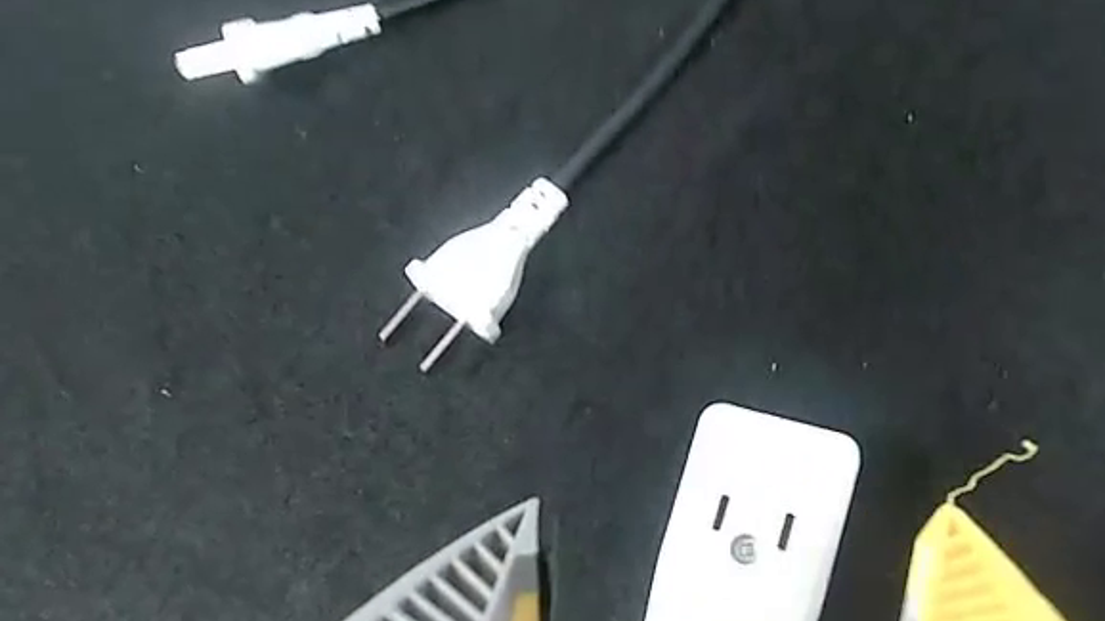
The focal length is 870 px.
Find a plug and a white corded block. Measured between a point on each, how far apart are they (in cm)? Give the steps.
Plug: pixel (767, 484), depth ≈ 15.6 cm
White corded block: pixel (253, 48), depth ≈ 23.7 cm
Offset in the image plane ≈ 16.4 cm
Depth offset = 23.7 - 15.6 = 8.1 cm
Total distance = sqrt(offset in the image plane^2 + depth offset^2) = sqrt(16.4^2 + 8.1^2) = 18.3 cm
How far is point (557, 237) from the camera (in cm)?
21.0
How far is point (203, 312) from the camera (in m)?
0.229
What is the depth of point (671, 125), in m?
0.212
